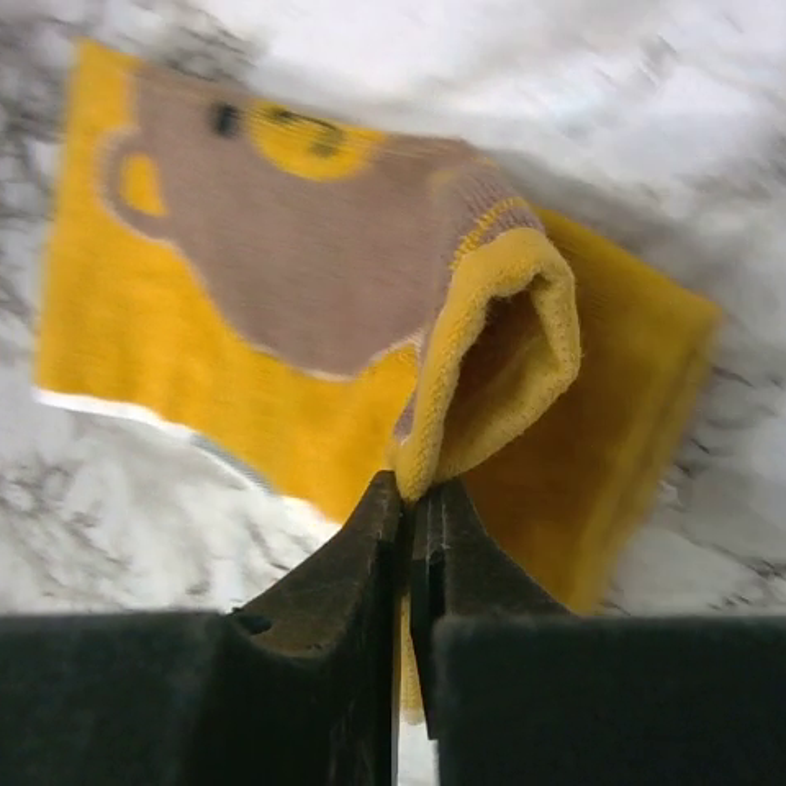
I'm curious how wide the towel at (323, 303) is. Report lengths in m. Reply in plain English. Close to 0.118 meters.
